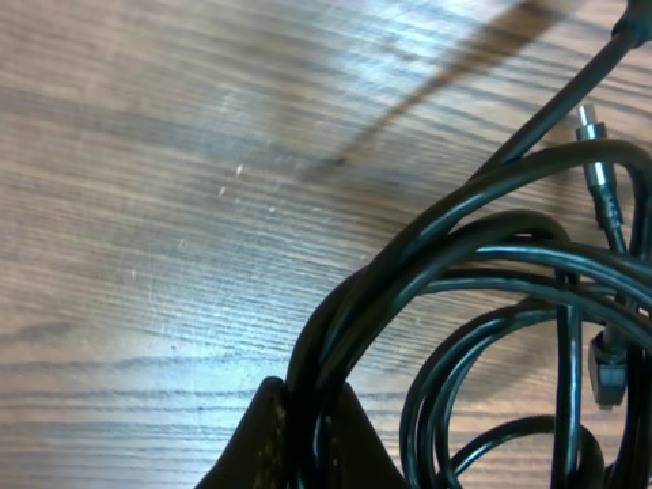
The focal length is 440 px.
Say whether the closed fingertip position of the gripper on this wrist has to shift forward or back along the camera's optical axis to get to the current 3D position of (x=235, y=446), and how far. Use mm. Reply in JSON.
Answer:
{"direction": "back", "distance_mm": 32}

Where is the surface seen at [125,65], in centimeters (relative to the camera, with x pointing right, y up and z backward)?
(-7.1, 6.3, -15.3)

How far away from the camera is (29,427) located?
0.661 feet

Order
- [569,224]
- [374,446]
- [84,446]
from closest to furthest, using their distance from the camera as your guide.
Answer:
[374,446] < [569,224] < [84,446]

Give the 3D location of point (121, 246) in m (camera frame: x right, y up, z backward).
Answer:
(-0.082, -0.001, -0.175)

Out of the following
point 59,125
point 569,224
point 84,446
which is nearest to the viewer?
point 59,125

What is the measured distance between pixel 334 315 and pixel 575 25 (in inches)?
5.58

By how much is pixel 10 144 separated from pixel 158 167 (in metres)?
0.055

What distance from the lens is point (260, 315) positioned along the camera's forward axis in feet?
0.618

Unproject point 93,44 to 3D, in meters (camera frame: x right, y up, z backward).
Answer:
(-0.081, 0.070, -0.150)

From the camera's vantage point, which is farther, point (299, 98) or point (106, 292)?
point (106, 292)

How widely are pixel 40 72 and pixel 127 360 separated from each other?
120mm

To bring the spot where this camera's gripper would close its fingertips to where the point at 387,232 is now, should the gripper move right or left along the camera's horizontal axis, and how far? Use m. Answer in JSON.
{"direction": "right", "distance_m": 0.028}

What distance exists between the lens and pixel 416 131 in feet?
0.546

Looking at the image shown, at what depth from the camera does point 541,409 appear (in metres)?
0.213

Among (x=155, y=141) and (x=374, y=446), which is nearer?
(x=374, y=446)

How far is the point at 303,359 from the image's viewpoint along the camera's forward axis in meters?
0.092

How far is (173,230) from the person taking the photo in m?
0.174

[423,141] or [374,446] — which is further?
[423,141]

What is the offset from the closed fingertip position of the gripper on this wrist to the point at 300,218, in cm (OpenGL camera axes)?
(-0.6, 4.4, -8.0)

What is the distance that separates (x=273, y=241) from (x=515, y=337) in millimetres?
116

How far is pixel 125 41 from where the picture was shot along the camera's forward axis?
0.494ft

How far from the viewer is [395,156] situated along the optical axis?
6.66 inches

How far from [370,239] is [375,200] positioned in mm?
16

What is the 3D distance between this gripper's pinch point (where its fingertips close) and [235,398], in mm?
119

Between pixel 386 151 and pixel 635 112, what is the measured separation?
0.095 metres

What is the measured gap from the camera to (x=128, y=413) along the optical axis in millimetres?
202
